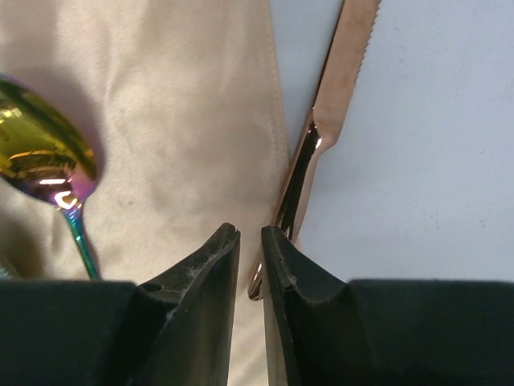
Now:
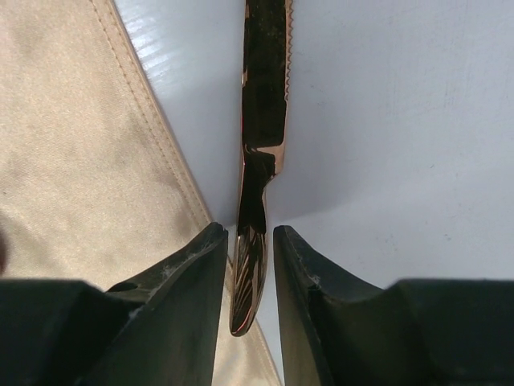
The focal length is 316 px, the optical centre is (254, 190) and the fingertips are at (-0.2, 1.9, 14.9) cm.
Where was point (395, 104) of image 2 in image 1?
[463, 89]
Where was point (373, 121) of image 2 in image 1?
[442, 102]
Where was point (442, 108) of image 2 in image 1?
[500, 100]
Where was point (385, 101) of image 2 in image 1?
[455, 85]
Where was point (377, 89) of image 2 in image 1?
[450, 73]
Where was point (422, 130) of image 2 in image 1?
[480, 117]
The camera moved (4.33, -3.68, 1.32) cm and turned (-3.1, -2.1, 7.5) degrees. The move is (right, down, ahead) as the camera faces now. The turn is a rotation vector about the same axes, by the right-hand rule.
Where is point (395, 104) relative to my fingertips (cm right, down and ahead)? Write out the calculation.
In image 1: (463, 89)
Lens distortion: small
Corrected for the turn = (463, 89) rotated by (3.1, 2.1, -7.5) degrees = (468, 38)
Disparity in x = 468 - 395 = 73 px
Pixels from centre = 468 - 254 = 214 px
Depth = (focal length * move right - pixels from centre * move ahead) / disparity = (316 * 4.33 - 214 * 1.32) / 73 = (1368.28 - 282.48) / 73 = 1085.8 / 73 = 14.9 cm
Right of the camera = (x - centre x) * depth / focal length = (395 - 254) * 14.9 / 316 = 6.6 cm
Down from the camera = (y - centre y) * depth / focal length = (104 - 190) * 14.9 / 316 = -4.1 cm
From the fingertips = (right, down, depth) - fingertips = (6.6, -4.1, 14.9) - (-0.2, 1.9, 14.9) = (6.8, -6.0, 0.0) cm
Between the fingers? no
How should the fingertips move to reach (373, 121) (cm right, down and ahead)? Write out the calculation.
In image 1: (442, 102)
Lens distortion: small
Corrected for the turn = (442, 102) rotated by (3.1, 2.1, -7.5) degrees = (447, 55)
Disparity in x = 447 - 373 = 74 px
Pixels from centre = 447 - 254 = 193 px
Depth = (focal length * move right - pixels from centre * move ahead) / disparity = (316 * 4.33 - 193 * 1.32) / 74 = (1368.28 - 254.76) / 74 = 1113.52 / 74 = 15.0 cm
Right of the camera = (x - centre x) * depth / focal length = (373 - 254) * 15.0 / 316 = 5.6 cm
Down from the camera = (y - centre y) * depth / focal length = (121 - 190) * 15.0 / 316 = -3.3 cm
From the fingertips = (right, down, depth) - fingertips = (5.6, -3.3, 15.0) - (-0.2, 1.9, 14.9) = (5.8, -5.2, 0.1) cm
Between the fingers? no
